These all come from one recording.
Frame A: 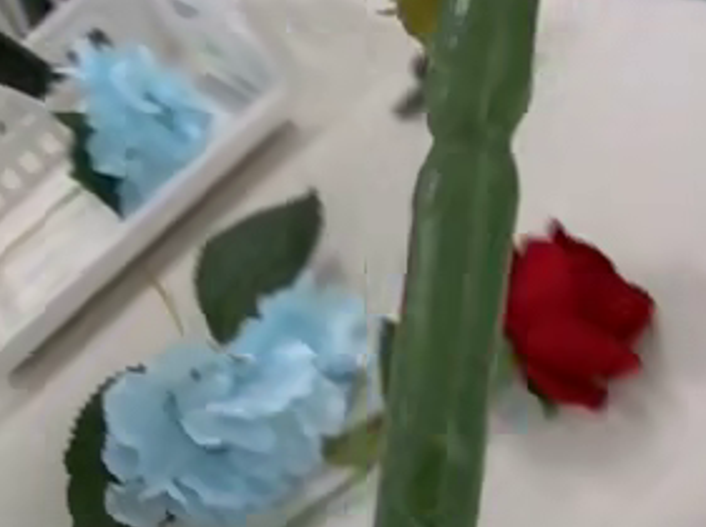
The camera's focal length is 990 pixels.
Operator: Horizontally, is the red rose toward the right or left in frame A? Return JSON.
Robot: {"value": "right"}
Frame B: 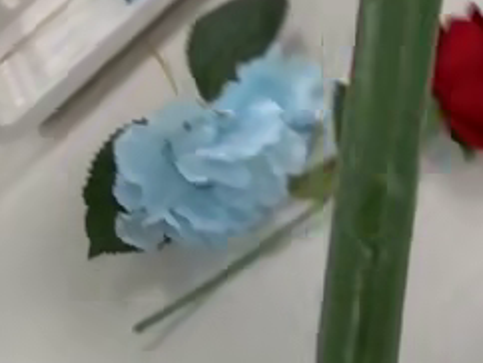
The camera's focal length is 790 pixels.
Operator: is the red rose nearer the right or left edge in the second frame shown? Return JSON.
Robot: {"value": "right"}
